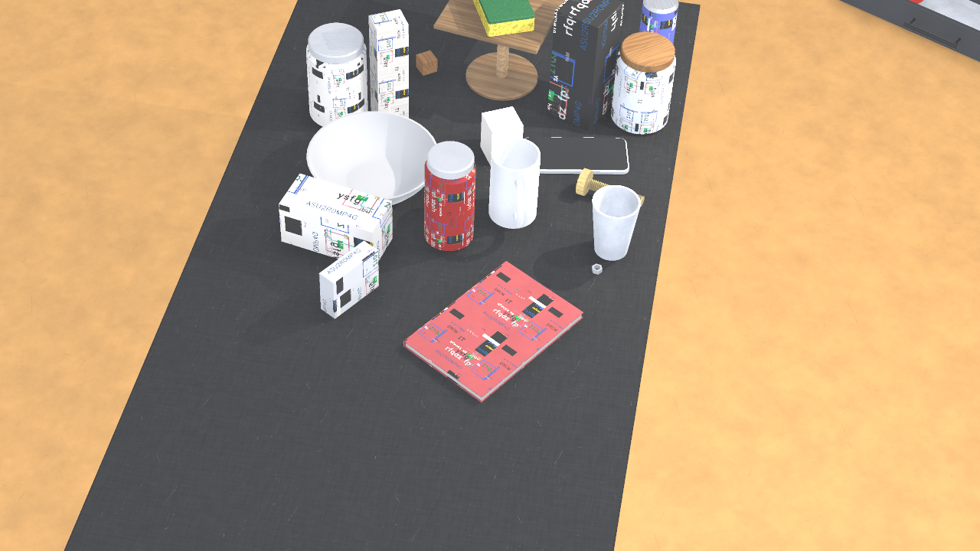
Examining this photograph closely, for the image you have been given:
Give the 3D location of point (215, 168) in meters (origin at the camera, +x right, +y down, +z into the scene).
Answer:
(-0.570, -0.222, 3.590)

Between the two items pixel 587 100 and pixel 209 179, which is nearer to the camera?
pixel 587 100

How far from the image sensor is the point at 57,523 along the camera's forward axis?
116.80 inches

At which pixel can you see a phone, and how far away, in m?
[582,154], 2.517 m

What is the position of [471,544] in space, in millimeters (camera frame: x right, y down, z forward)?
(-22, 319, 2050)

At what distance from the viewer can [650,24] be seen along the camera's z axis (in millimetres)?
2576

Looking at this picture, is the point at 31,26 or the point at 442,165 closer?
the point at 442,165

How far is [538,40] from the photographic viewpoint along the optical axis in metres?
2.480

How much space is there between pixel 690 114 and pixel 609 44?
4.257 feet

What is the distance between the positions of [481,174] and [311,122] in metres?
0.273

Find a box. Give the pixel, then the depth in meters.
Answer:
(584,60), 2.480 meters

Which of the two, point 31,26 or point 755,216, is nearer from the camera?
point 755,216

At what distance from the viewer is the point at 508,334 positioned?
226.7 cm

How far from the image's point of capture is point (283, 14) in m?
3.952

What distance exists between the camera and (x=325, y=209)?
232.9 cm

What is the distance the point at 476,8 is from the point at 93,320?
116.4 centimetres

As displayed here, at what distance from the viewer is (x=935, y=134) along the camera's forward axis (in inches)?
147.19

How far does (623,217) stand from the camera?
7.584ft

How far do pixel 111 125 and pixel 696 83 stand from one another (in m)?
1.277
